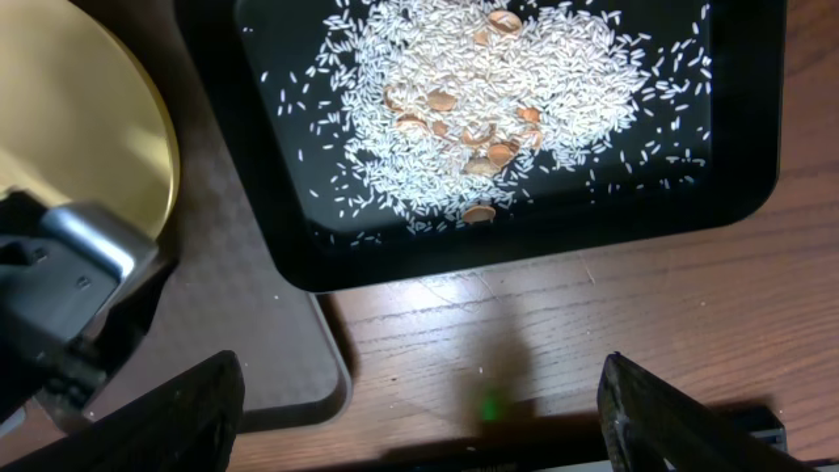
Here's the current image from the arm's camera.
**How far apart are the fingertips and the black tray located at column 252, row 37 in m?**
0.233 m

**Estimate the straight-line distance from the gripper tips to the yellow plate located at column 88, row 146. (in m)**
0.310 m

